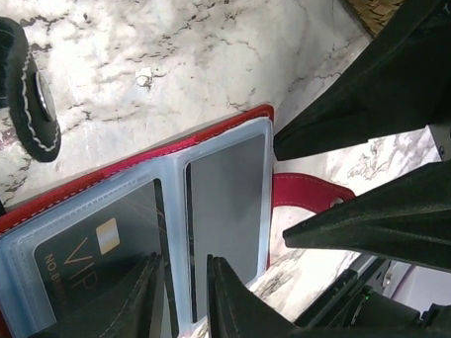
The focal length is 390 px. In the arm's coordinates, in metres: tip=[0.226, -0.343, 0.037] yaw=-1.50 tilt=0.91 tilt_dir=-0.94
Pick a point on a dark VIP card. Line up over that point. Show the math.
Dark VIP card: pixel (85, 260)
Going straight down, the gripper lands at: (162, 254)
Offset right in the picture ≈ -0.035 m
Offset up in the picture ≈ 0.015 m
Picture right, in the arm's axes = (cos(yaw), sin(yaw)) = (cos(-1.50), sin(-1.50)) = (0.071, -0.997)
Picture up, in the arm's axes = (-sin(yaw), cos(yaw)) = (0.997, 0.071)
Move = offset right × picture right + offset up × picture up = -0.035 × (0.071, -0.997) + 0.015 × (0.997, 0.071) = (0.012, 0.036) m
New position = tip + move = (0.226, -0.343) + (0.012, 0.036) = (0.238, -0.307) m
Length of the move = √(0.012² + 0.036²) = 0.038 m
Lined up before the move (within 0.02 m)? 0.038 ≥ 0.02, so no
